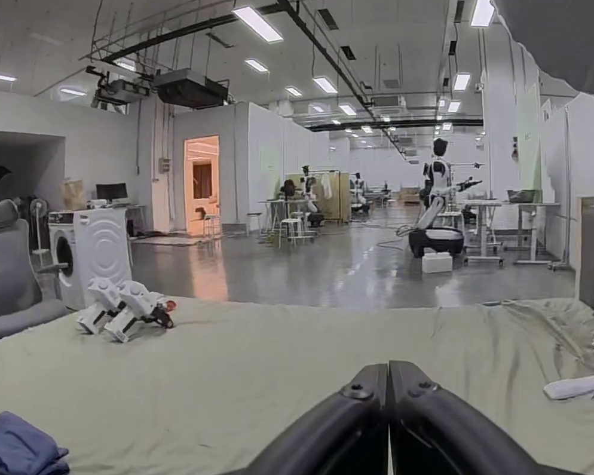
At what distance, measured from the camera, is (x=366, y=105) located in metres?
7.285

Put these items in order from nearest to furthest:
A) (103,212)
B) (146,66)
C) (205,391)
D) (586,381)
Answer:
(586,381)
(205,391)
(103,212)
(146,66)

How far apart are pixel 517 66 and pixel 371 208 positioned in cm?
418.5

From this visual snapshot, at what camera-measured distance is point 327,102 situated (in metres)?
7.696

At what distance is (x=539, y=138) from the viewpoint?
9.995 ft

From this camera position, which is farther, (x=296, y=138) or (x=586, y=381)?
(x=296, y=138)

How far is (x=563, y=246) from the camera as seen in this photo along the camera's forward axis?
9.401 ft

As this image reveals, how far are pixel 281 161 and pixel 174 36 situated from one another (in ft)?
12.377

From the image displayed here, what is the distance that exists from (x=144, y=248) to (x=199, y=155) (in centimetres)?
272.1

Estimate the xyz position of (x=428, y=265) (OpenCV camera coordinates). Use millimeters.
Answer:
(1388, 313, 3434)

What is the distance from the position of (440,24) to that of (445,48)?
2.615 ft

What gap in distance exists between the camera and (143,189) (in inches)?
300.08

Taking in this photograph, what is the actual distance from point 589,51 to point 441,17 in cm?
687.2

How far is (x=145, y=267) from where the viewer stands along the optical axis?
4.731 m

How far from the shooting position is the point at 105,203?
292.8 centimetres

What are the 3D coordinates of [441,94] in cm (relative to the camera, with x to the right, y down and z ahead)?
(303.7, -317.2, 652.5)

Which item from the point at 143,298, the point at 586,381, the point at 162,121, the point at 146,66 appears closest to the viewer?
the point at 586,381

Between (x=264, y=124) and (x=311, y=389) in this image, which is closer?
(x=311, y=389)

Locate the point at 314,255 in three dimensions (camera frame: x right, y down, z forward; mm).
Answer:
(251, 260, 4965)

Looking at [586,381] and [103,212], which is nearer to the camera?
[586,381]

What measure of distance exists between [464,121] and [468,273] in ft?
14.465

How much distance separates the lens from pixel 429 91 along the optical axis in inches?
275.27

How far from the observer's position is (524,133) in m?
3.516
